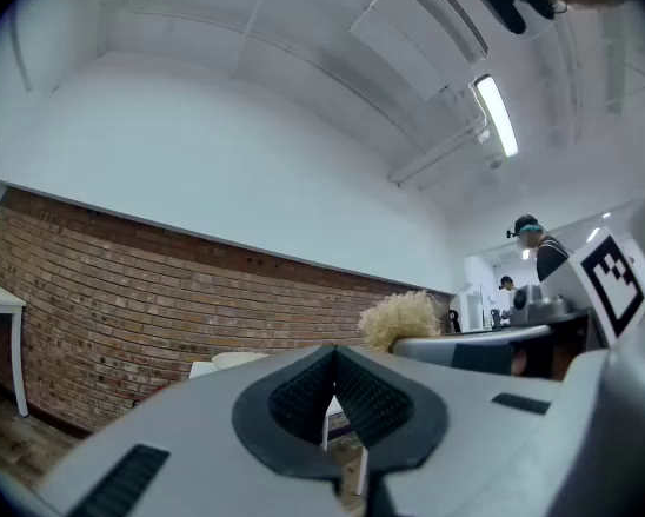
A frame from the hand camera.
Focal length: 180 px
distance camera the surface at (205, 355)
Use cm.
approx. 89.6 centimetres
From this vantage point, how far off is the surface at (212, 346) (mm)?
approx. 931 millimetres
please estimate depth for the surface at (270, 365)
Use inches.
approx. 3.0 inches
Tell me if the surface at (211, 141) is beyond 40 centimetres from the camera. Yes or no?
yes
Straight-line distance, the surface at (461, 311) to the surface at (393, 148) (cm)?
approx. 294.0 centimetres
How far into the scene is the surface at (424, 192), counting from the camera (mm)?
approx. 2859 millimetres
